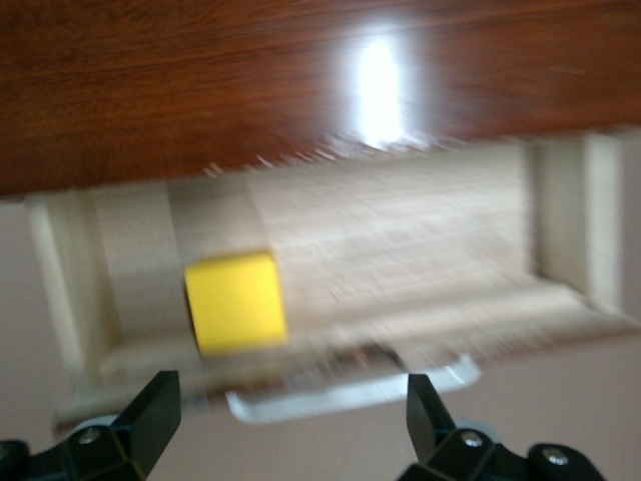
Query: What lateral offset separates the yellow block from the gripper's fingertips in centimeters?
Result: Left by 4.1 cm
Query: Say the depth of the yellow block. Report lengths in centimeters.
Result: Around 22.4 cm
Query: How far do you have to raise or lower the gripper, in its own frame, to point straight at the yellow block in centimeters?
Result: Up by 2.5 cm
